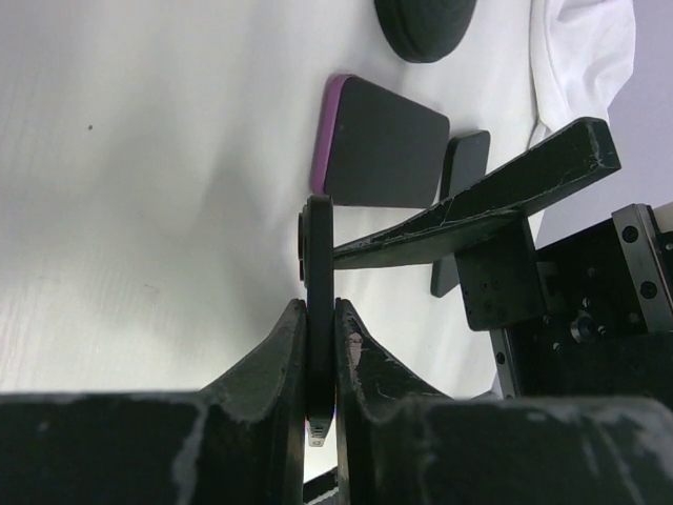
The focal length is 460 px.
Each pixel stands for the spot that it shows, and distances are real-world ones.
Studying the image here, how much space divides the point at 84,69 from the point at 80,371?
111 millimetres

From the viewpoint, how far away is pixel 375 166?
0.926ft

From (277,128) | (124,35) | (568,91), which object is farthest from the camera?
(568,91)

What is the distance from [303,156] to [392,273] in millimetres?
143

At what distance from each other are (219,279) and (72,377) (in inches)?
2.89

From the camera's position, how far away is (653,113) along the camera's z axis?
0.659 m

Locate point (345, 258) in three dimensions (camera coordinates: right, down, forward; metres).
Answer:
(0.004, 0.003, 0.200)

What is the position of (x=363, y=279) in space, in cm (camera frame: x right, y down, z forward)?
(1.9, 1.9, 32.1)

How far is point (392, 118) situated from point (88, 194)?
0.606ft

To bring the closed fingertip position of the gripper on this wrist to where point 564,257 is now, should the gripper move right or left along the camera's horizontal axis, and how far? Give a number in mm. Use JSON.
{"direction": "right", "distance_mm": 101}

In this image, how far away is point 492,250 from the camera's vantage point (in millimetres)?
213

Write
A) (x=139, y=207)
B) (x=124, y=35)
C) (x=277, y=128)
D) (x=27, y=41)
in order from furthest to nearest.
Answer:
(x=277, y=128)
(x=139, y=207)
(x=124, y=35)
(x=27, y=41)

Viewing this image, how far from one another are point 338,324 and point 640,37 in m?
0.792

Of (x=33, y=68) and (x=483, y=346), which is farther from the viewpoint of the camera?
(x=483, y=346)

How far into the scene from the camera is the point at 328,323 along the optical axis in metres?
0.117

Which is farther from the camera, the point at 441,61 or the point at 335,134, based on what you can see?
the point at 441,61

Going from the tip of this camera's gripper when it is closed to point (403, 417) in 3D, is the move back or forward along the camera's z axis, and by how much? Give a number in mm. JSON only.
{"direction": "back", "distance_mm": 116}

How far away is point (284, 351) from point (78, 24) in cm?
12.8

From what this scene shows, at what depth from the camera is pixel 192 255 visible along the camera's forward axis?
20.1 centimetres

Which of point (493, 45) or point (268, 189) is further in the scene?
point (493, 45)

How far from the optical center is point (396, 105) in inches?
11.16

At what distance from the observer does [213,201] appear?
203 millimetres

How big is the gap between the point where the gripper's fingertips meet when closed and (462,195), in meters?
0.080

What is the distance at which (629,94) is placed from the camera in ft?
2.222

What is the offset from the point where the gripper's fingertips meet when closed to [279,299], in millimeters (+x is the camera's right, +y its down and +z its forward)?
(-27, 7, 105)

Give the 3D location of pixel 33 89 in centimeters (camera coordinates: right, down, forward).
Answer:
(-9.4, -5.1, 13.8)

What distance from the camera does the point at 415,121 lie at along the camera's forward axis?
12.03 inches
